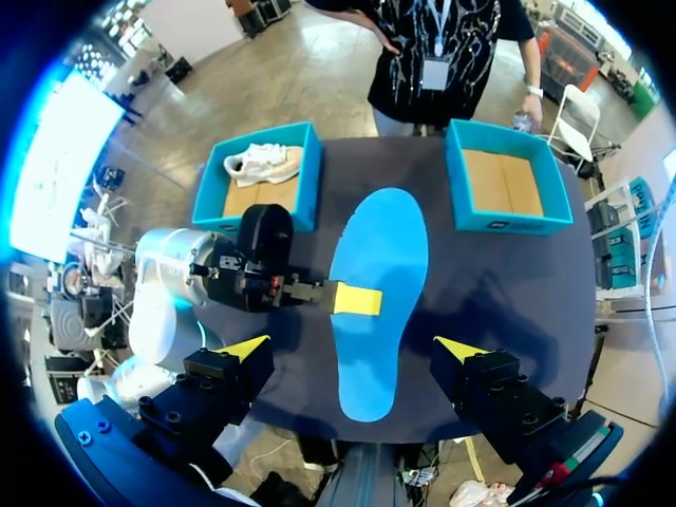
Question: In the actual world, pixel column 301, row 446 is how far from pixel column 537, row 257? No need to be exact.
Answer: The real-world distance between pixel column 301, row 446 and pixel column 537, row 257 is approximately 138 cm.

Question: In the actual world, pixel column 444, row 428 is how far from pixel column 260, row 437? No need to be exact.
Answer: The real-world distance between pixel column 444, row 428 and pixel column 260, row 437 is approximately 160 cm.

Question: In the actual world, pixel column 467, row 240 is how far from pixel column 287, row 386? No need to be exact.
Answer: The real-world distance between pixel column 467, row 240 and pixel column 287, row 386 is approximately 68 cm.

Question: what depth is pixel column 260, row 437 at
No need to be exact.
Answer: Seen from the camera, pixel column 260, row 437 lies at a depth of 126 cm.

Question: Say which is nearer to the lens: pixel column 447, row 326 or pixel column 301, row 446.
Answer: In the comparison between pixel column 447, row 326 and pixel column 301, row 446, the closer to the camera is pixel column 447, row 326.

